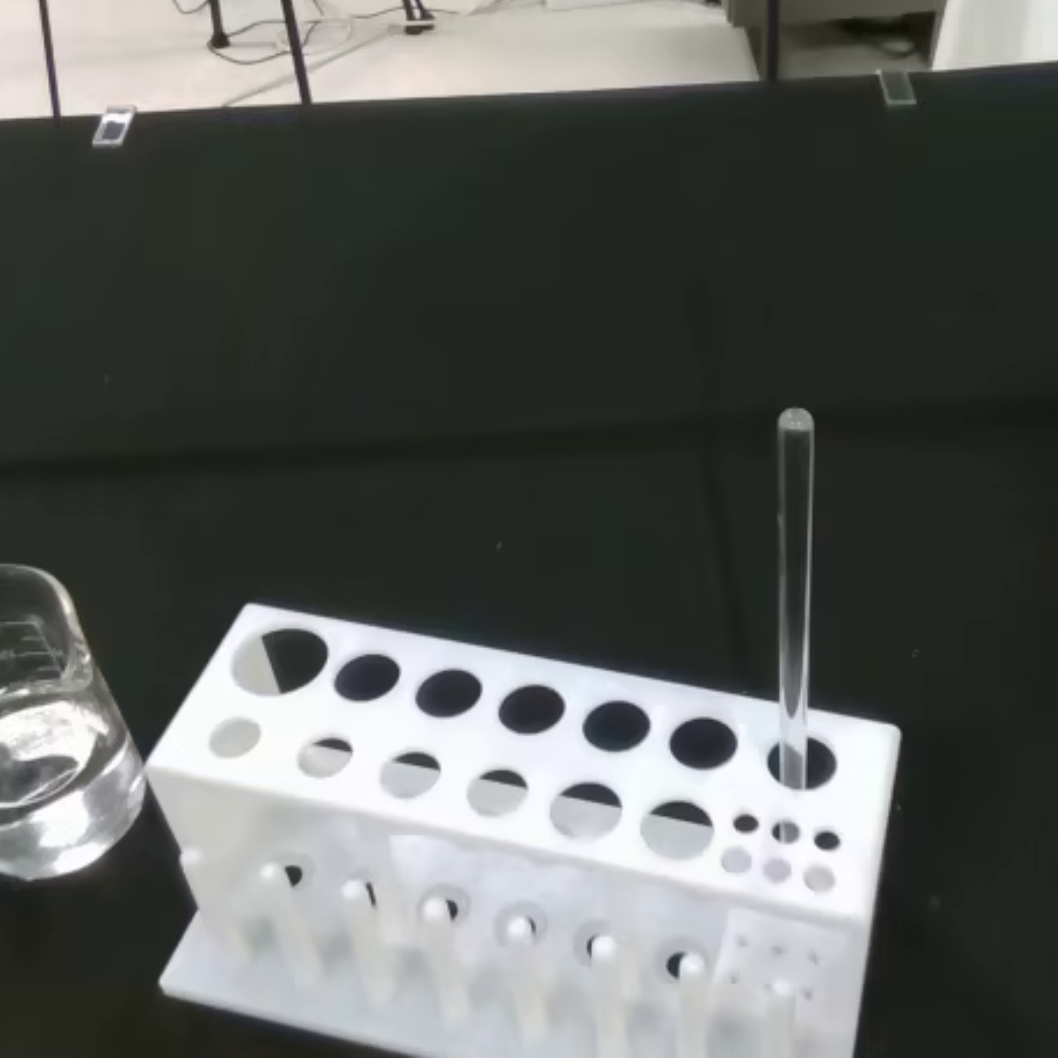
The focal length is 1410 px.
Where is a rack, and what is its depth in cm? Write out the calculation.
Pixel: (532, 815)
Edge pixels: (153, 794), (871, 930)
Apparent size = sqrt((871 - 153)^2 + (930 - 794)^2) = 731 px
Real size ≈ 22.9 cm
Depth = focal length * real size / apparent size = 1410 * 22.9 / 731 = 44.2 cm
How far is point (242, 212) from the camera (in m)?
0.83
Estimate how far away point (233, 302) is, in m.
0.77
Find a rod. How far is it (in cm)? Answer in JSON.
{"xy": [794, 597], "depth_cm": 35.8}
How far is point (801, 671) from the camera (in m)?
0.39
